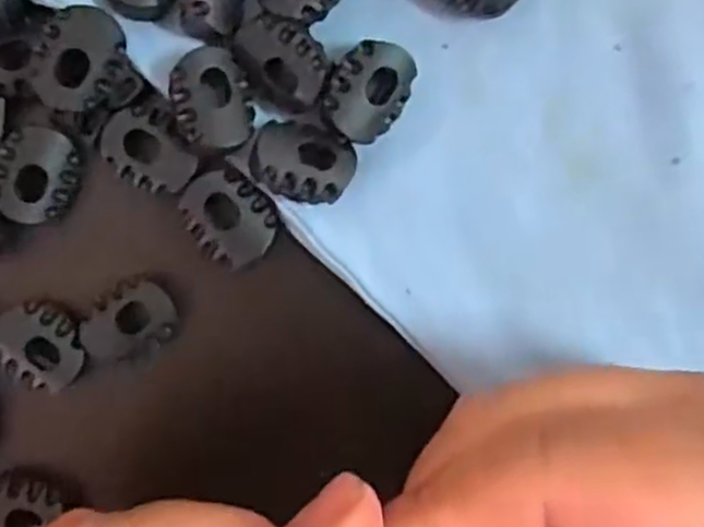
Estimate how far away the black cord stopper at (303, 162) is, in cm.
17.2
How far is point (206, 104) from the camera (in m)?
0.166
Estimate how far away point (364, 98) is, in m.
0.170
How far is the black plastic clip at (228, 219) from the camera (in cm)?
17.5
